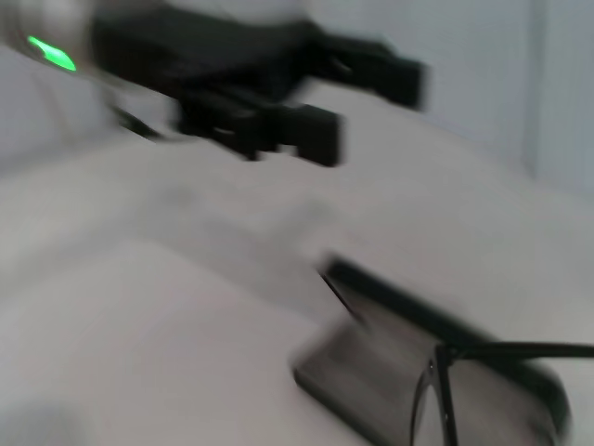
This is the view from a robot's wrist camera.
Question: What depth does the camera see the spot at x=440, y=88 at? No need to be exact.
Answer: 0.63 m

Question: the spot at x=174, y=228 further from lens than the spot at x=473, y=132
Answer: Nope

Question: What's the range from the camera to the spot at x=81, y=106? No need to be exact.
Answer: 0.65 m

